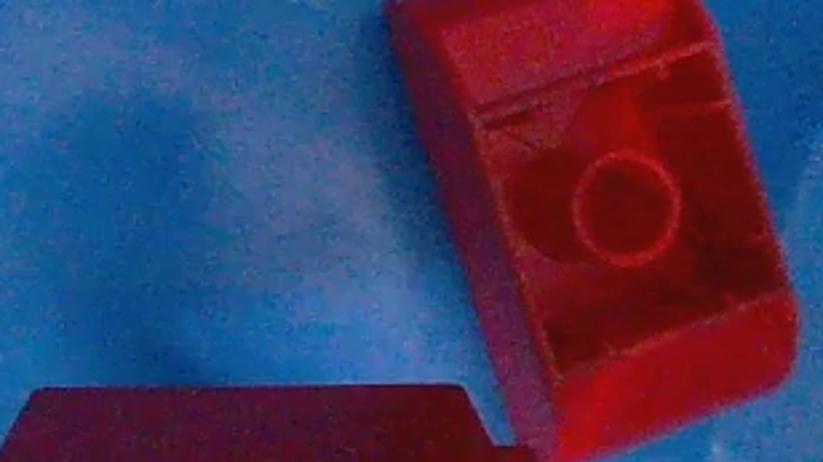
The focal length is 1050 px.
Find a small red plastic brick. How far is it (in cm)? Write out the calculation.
Pixel: (578, 116)
Opposite edges: (458, 242), (750, 155)
Size in pixels = sqrt((750 - 458)^2 + (242 - 155)^2) = 305 px
Physical size: about 3.6 cm
Distance from the camera = focal length * physical size / size in pixels = 1050 * 3.6 / 305 = 12.4 cm
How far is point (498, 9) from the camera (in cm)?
12.3
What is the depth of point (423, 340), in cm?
13.7
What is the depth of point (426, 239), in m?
0.138
